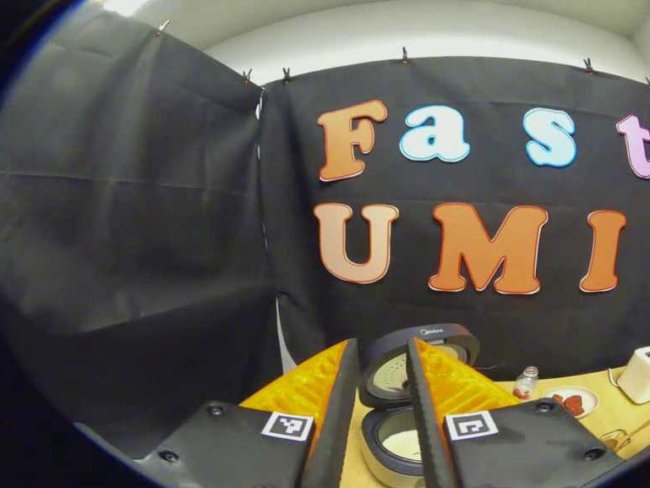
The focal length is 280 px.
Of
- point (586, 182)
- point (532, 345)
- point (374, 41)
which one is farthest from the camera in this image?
point (374, 41)

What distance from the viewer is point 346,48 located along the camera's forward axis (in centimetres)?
90.2

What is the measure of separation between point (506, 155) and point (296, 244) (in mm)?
864

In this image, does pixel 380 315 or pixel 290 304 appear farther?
pixel 290 304

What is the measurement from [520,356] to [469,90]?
1074 mm

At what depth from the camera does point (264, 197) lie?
1.10 metres

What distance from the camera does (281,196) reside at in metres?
1.08

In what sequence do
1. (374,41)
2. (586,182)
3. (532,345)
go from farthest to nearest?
(374,41) > (532,345) > (586,182)

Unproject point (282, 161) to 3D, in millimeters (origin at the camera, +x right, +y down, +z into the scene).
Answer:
(-185, -379, 1063)

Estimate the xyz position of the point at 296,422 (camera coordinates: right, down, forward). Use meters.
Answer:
(-0.015, 0.076, 0.080)

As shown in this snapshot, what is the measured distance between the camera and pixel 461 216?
737mm

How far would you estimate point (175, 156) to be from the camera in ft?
2.33

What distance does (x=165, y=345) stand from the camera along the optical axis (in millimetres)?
623

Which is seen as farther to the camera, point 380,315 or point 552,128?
point 380,315

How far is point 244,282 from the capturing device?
978 mm

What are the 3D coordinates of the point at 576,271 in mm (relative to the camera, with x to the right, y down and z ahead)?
(767, 122, 565)

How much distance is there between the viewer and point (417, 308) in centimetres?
84.6

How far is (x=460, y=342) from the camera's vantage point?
0.38m

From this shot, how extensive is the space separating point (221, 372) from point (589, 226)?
1.34m

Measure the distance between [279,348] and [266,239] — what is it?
55.4 cm

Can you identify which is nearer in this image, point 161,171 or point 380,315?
point 161,171

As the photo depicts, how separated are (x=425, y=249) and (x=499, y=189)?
325 millimetres

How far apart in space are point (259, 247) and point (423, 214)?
2.142 ft
